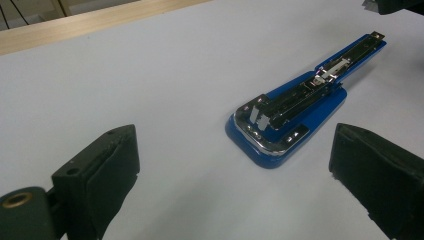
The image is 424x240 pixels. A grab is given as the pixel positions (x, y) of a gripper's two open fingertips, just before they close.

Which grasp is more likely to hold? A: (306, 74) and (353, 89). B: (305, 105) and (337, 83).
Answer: A

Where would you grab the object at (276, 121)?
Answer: [[298, 77], [349, 112]]

